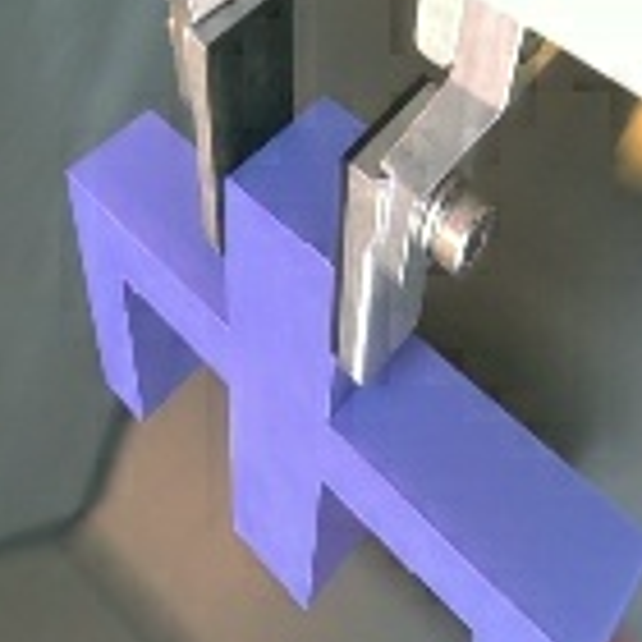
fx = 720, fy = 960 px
How far off is point 268,350 from whoever took this picture?
(1) 0.230m (2) 0.157m
2
Does point 506,589 lie beyond 0.073m of the camera?
(1) No (2) Yes
2
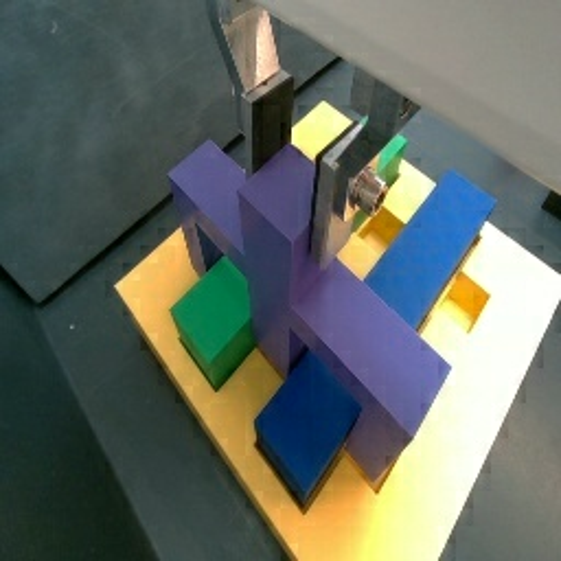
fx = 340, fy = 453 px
How far off is point 154,165 from whoever took this picture?
(1) 0.340m (2) 0.161m
1
Does point 424,279 lie beyond 0.4m of the camera?
(1) Yes (2) No
2
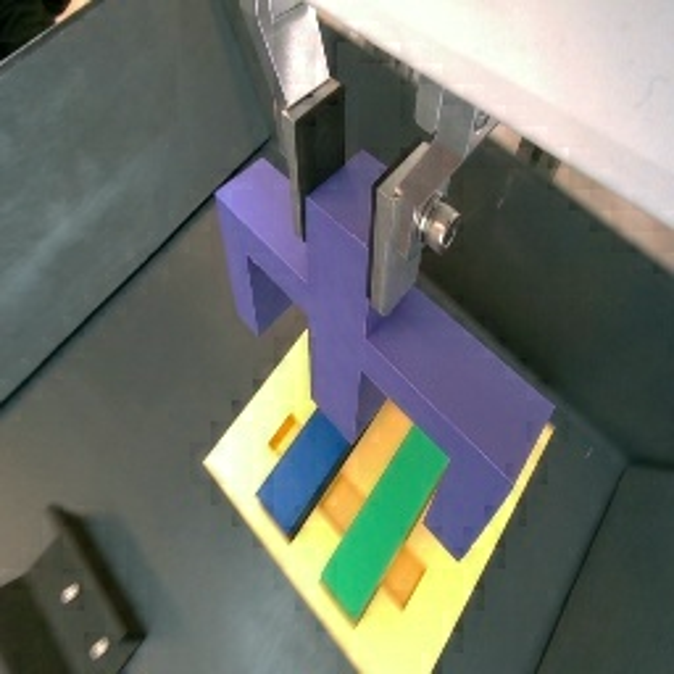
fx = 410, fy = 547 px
How far off is point 388,604 from whoever took this picture?
(1) 0.155m (2) 0.334m
2
Does point 483,372 lie beyond 0.063m of the camera?
(1) No (2) Yes
2
